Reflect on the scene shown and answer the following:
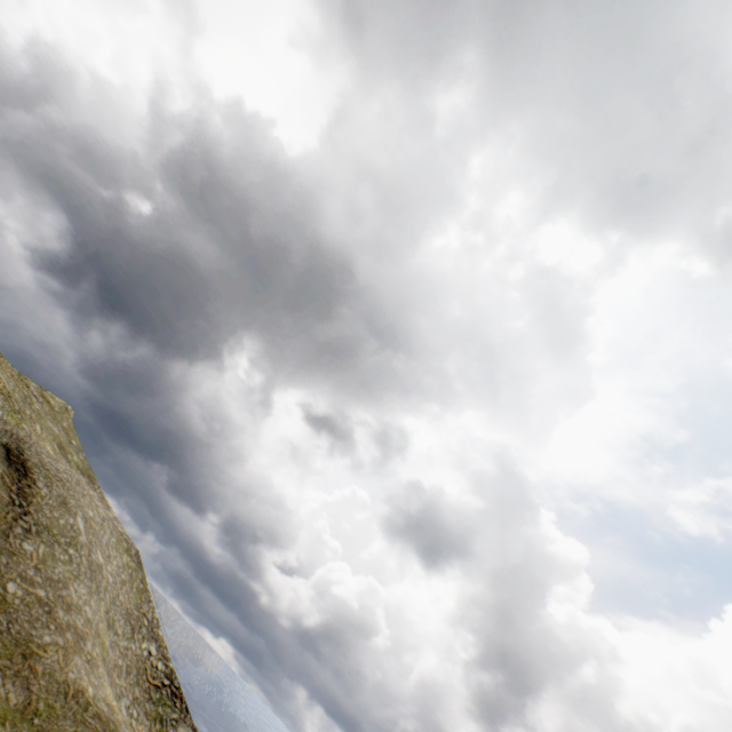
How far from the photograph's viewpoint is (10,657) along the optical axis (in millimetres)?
17641

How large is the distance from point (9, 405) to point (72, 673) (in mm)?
26305

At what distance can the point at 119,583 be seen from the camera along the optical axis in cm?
3684

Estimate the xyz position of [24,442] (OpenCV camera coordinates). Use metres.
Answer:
(-29.85, 6.65, 32.00)

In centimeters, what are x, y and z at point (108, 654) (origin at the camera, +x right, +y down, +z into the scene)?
(-1998, 2238, 2836)

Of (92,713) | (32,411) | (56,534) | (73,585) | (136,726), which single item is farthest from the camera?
(32,411)

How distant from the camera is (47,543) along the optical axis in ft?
84.2

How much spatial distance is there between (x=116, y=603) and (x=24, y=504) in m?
15.1

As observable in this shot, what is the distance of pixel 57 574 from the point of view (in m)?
24.8

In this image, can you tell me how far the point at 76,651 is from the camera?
70.5 feet

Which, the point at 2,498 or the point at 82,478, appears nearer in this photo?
the point at 2,498

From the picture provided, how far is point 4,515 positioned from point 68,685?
11.6 meters

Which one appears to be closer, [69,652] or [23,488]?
[69,652]

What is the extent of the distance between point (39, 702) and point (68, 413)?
54014mm

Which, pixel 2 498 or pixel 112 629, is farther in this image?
pixel 112 629

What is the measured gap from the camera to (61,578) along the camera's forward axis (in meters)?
25.0

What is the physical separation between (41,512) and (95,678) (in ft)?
41.3

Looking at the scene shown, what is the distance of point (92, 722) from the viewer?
60.2 feet

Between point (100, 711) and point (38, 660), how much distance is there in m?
4.32

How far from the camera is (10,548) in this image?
22.4 m

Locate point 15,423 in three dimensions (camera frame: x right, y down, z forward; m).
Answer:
(-32.45, 5.35, 33.88)

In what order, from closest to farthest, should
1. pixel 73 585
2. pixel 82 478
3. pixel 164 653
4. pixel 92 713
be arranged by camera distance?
pixel 92 713, pixel 73 585, pixel 164 653, pixel 82 478

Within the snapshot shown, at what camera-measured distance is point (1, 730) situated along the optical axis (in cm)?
1509
